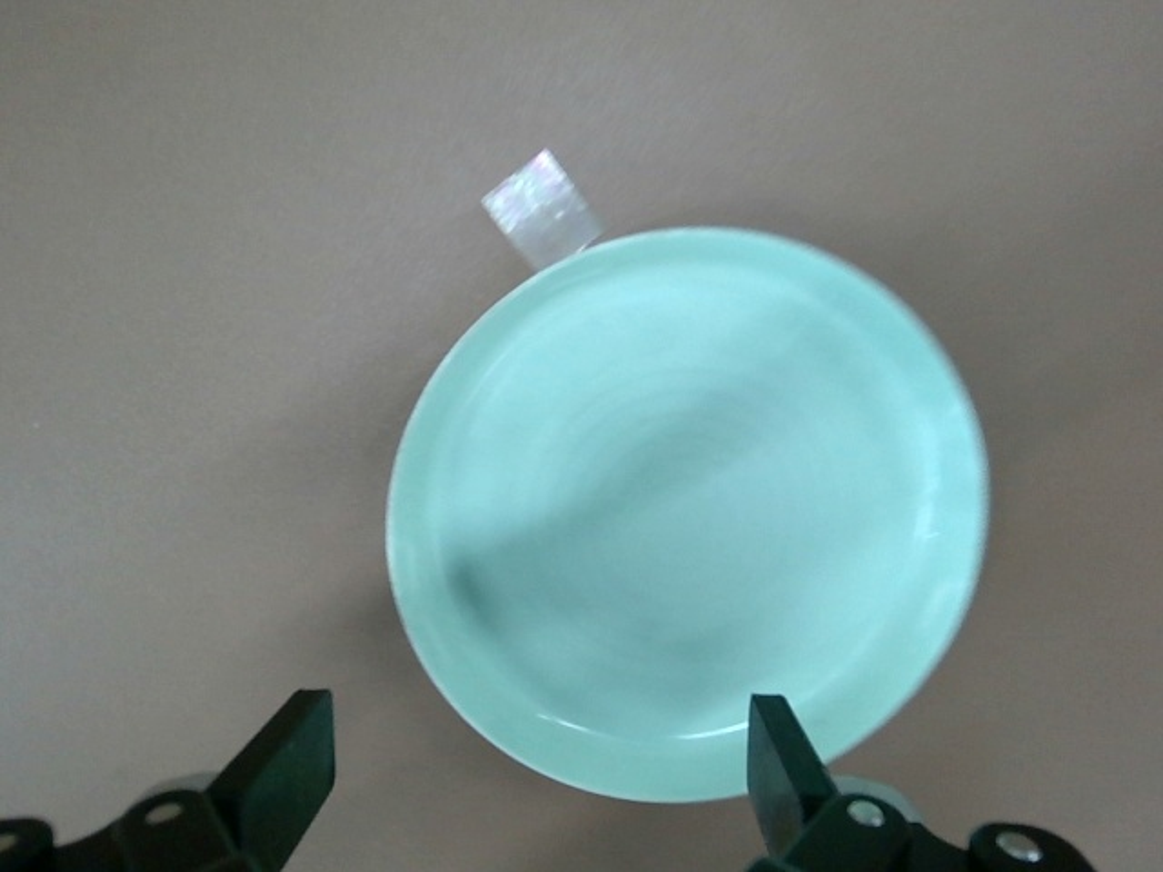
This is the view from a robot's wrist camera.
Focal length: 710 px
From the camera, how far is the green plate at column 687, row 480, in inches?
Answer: 9.0 in
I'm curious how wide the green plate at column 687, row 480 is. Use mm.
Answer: 191 mm
